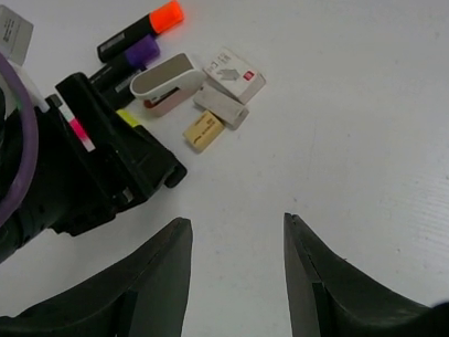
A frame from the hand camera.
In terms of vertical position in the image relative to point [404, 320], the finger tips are further up.
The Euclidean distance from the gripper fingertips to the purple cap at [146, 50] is 34.5 cm.
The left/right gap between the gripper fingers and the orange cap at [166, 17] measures 8.3 cm left.
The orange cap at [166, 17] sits 45.0 cm from the camera.
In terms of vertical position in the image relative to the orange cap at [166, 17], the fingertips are further down.
